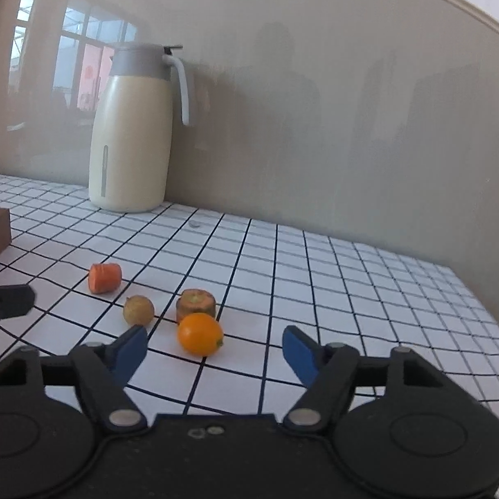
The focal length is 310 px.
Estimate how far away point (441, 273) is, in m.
0.453
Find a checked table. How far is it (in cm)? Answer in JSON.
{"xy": [367, 291], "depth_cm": 35.3}
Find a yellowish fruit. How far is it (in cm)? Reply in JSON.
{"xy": [138, 310], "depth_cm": 23.2}
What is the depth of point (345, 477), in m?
0.039
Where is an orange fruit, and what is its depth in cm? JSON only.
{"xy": [200, 334], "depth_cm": 21.2}
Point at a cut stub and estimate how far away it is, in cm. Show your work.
Position in the image: (196, 304)
Edges: (176, 306), (216, 302)
Span in pixels = √((216 - 176)² + (306 - 302)²) = 40 px
Real span ≈ 3.3 cm
Distance from the camera = focal length · real span / span in pixels = 310 · 3.3 / 40 = 25.6 cm
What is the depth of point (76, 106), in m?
0.516
